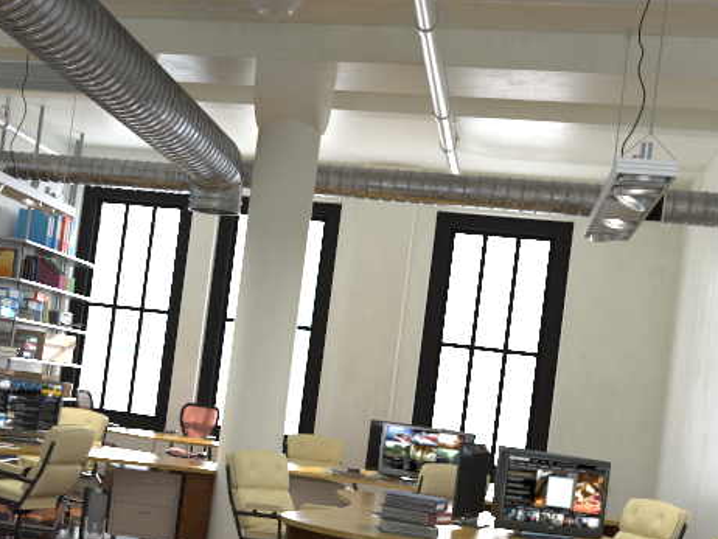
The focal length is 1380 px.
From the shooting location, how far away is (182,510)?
38.1ft

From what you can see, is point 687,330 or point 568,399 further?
point 568,399

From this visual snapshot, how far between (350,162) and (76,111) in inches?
148

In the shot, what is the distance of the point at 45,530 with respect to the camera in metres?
11.6

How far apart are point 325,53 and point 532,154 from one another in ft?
18.2

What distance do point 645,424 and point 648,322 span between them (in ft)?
3.98

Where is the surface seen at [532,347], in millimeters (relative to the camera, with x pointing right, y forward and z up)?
(2881, 25851, -1371)

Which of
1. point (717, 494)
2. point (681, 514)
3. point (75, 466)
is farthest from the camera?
point (717, 494)

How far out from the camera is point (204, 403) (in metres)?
18.4

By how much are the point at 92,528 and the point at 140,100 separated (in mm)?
3764

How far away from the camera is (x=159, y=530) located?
11649 mm

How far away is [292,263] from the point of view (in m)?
11.7

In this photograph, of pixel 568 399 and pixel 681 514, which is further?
pixel 568 399

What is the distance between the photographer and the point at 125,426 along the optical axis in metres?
18.5

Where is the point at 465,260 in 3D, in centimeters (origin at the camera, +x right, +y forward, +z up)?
(176, 2572, 15)

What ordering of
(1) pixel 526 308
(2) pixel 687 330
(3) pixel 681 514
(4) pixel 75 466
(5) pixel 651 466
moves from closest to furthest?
(4) pixel 75 466, (3) pixel 681 514, (2) pixel 687 330, (5) pixel 651 466, (1) pixel 526 308

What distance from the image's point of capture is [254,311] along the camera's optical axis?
38.1 ft

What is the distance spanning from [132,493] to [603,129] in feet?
18.9

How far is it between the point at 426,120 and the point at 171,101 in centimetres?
431

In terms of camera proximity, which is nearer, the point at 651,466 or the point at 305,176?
the point at 305,176

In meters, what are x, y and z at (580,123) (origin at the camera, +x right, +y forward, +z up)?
(1.96, 13.95, 1.35)

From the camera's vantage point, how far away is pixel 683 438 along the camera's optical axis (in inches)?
609

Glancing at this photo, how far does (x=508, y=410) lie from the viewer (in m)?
25.7
